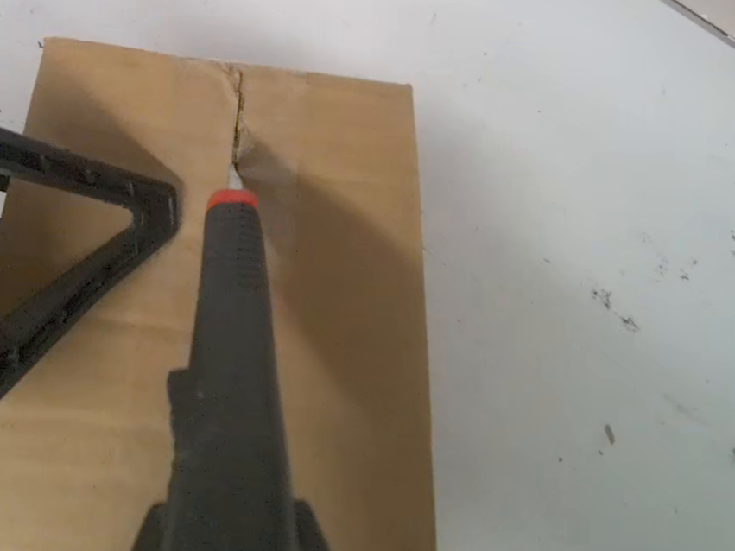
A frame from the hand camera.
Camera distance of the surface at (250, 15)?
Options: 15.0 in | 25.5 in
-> 15.0 in
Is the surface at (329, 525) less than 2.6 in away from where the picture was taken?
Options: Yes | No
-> No
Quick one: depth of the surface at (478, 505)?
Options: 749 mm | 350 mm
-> 350 mm
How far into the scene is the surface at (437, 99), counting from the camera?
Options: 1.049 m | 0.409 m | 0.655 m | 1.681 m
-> 0.409 m
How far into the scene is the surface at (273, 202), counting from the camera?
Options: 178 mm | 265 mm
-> 178 mm
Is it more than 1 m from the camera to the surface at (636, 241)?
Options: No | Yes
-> No
